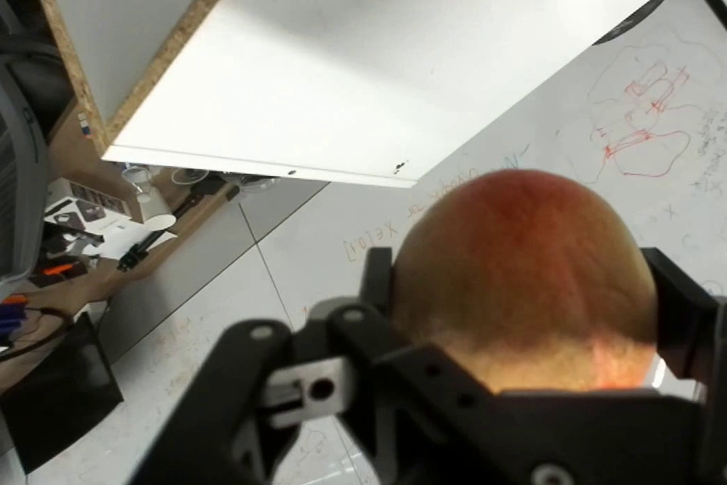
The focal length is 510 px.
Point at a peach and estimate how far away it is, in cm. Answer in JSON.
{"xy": [525, 259], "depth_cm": 13.2}
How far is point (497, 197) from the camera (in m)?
0.144
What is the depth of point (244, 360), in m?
0.099
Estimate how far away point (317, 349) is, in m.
0.114
